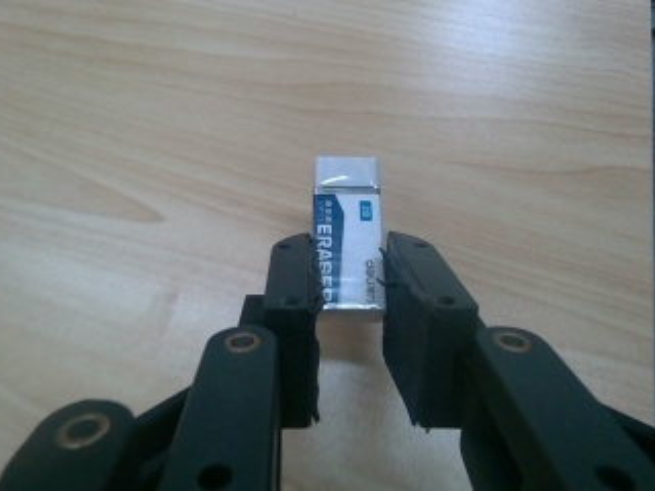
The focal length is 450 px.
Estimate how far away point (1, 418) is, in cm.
11.6
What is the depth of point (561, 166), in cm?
15.2
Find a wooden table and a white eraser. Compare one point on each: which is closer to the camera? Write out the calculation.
Wooden table: at (84, 154), depth ≈ 15.5 cm
White eraser: at (344, 205), depth ≈ 10.1 cm
Compare the depths: 10.1 < 15.5
Closer: white eraser
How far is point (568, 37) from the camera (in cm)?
18.1
